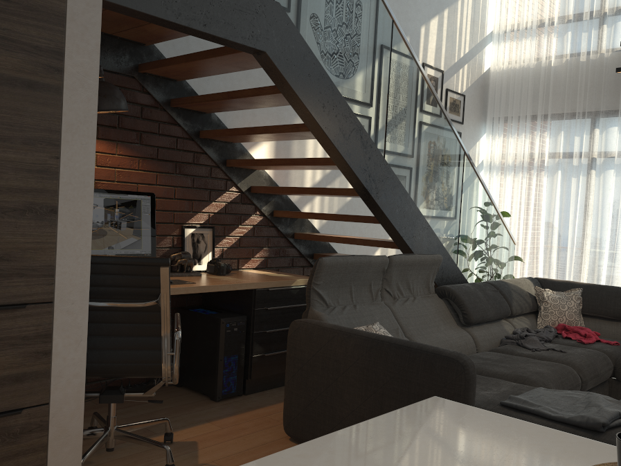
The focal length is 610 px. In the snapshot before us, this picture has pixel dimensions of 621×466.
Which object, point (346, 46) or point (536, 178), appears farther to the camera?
point (536, 178)

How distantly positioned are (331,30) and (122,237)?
173cm

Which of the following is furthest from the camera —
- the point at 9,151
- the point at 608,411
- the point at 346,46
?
the point at 346,46

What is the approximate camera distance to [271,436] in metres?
3.31

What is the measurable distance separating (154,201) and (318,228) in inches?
69.3

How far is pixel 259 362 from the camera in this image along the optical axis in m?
4.03

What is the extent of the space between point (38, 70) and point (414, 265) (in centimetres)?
256

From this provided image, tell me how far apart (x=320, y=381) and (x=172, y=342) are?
153 centimetres

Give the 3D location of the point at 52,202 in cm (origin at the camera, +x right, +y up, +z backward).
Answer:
(-90, 11, -216)

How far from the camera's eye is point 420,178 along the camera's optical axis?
4286mm

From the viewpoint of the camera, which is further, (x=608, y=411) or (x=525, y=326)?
(x=525, y=326)

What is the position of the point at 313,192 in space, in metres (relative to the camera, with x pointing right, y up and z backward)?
(0.02, 0.28, -4.22)

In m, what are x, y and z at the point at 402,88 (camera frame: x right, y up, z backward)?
(0.61, 0.96, -4.05)

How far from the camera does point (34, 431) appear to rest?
2.17 m

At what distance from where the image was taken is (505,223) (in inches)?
210

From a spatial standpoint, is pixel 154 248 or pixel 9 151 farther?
pixel 154 248

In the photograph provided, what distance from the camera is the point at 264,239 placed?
190 inches

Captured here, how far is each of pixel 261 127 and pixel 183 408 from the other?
1783 millimetres

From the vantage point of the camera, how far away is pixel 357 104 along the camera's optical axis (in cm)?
371

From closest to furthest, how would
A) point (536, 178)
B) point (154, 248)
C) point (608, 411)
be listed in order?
point (608, 411), point (154, 248), point (536, 178)

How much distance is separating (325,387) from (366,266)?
2.65 ft

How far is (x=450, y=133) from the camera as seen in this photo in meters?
4.54

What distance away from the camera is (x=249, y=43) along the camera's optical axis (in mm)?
2990
